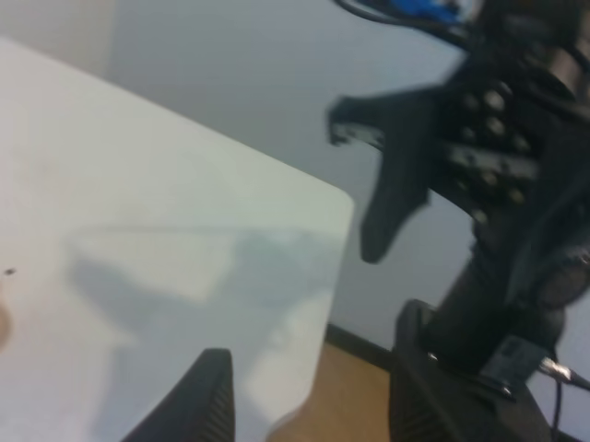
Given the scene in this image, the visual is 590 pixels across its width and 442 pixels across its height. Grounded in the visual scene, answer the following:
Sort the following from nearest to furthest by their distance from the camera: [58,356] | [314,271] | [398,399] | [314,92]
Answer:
[398,399]
[58,356]
[314,271]
[314,92]

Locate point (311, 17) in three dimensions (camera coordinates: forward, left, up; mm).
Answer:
(1009, -20, 374)

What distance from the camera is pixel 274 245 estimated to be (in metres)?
0.605

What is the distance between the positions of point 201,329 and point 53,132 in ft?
0.997

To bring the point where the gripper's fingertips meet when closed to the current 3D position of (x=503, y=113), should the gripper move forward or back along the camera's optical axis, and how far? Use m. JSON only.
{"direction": "forward", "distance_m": 0.180}

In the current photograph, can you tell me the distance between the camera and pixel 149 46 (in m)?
1.133

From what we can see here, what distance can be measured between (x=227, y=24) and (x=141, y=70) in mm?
226

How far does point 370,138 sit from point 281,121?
76.8 cm

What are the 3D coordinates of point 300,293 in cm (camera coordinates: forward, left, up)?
(55.9, 0.0, -6.8)

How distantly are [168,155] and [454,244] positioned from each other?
2.395ft

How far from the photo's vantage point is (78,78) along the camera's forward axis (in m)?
0.733

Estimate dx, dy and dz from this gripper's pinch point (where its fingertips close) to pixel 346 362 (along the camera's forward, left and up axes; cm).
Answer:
(146.2, -12.8, -35.9)

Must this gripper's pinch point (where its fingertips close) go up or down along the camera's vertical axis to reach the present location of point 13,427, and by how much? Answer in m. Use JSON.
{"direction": "down", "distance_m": 0.097}

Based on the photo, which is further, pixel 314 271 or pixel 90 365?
pixel 314 271

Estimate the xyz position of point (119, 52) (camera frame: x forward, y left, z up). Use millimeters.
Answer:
(1154, 369, 355)

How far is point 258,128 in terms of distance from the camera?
1.163 metres

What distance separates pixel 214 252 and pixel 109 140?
203 mm

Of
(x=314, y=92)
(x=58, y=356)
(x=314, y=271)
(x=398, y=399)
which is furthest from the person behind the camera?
(x=314, y=92)

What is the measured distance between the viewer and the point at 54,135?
0.615m

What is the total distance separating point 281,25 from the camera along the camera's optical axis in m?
1.035

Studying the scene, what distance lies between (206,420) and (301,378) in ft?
1.295

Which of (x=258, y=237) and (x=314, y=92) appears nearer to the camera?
(x=258, y=237)

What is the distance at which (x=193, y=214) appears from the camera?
59.7cm

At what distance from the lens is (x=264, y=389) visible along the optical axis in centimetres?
45.1

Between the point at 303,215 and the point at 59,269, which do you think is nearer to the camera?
the point at 59,269

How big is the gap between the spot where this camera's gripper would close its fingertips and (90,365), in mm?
334

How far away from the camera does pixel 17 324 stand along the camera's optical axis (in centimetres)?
41.4
